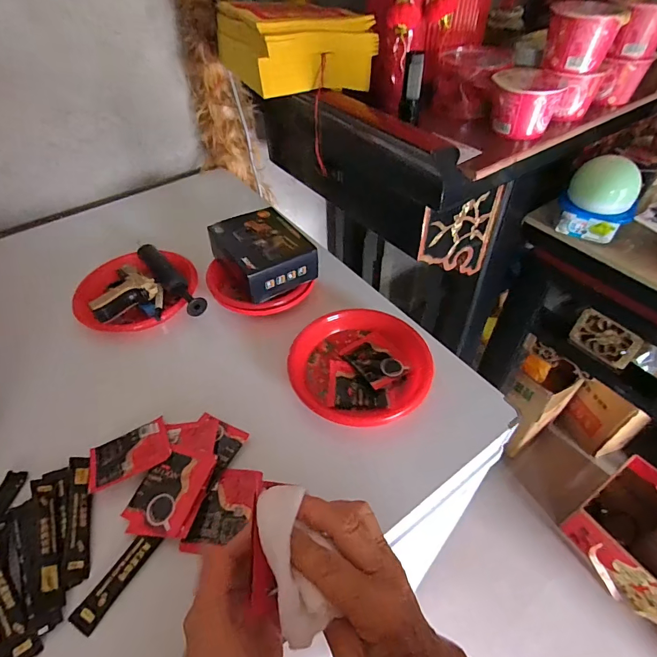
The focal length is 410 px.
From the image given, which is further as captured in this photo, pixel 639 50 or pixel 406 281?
pixel 406 281

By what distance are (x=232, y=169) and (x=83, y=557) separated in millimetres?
728

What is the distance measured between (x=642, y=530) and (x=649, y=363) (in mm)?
461

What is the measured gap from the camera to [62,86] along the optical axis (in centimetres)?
69.0

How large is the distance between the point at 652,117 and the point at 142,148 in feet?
3.26

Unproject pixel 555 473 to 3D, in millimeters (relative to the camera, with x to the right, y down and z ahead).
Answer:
(687, 439, 1256)

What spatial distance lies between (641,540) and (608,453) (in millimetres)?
274

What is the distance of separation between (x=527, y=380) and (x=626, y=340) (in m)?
0.41

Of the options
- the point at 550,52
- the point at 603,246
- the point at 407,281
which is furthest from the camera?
the point at 407,281

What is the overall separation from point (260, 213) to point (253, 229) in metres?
0.05

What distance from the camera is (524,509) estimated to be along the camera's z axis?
126.9cm

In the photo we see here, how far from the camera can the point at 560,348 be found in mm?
874

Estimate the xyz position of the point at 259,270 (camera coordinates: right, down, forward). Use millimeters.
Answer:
(-85, -71, 509)

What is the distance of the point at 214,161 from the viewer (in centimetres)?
83.8

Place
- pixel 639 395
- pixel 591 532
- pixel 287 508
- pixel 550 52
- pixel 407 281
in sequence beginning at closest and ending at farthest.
1. pixel 287 508
2. pixel 550 52
3. pixel 639 395
4. pixel 591 532
5. pixel 407 281

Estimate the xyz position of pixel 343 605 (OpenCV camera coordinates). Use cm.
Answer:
(0.9, 16.4, 24.4)

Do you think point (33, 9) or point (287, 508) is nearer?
point (287, 508)

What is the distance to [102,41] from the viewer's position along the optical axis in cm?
68.4

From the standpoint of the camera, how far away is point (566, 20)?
0.55m

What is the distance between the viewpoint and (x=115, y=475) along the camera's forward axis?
41.0 centimetres

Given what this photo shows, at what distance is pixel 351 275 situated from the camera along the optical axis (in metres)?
0.64

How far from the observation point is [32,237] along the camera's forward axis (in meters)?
0.68

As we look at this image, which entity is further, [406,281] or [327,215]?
[406,281]
